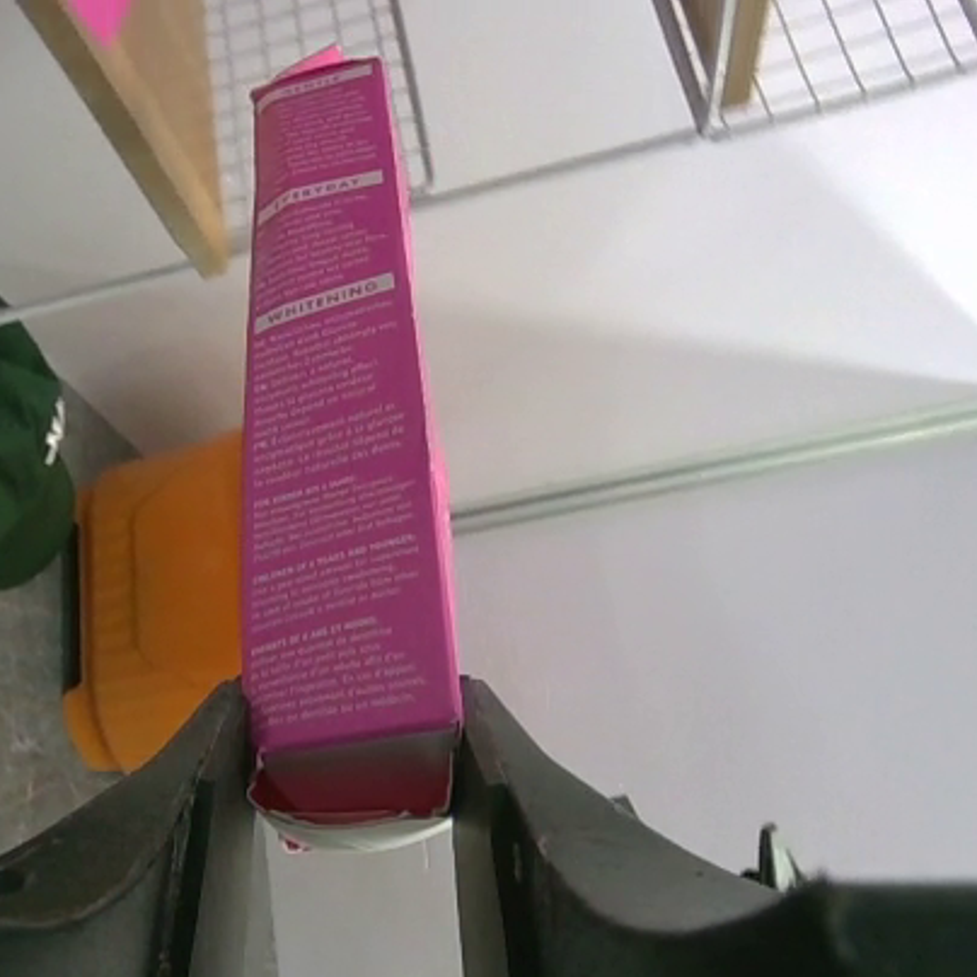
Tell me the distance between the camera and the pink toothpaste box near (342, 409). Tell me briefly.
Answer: About 0.156m from the camera.
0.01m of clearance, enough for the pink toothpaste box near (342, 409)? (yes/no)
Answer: no
